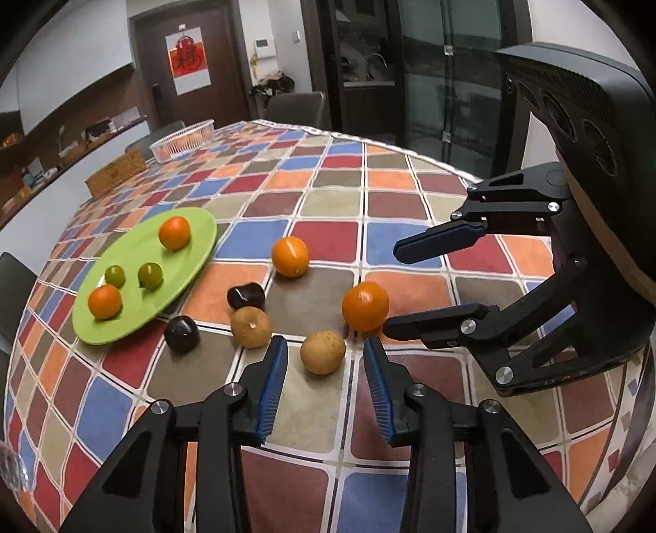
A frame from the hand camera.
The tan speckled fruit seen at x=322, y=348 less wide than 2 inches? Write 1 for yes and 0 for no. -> 1
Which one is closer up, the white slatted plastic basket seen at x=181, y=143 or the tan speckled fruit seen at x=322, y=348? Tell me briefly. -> The tan speckled fruit, it seems.
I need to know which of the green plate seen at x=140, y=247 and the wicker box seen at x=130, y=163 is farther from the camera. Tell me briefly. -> Farther: the wicker box
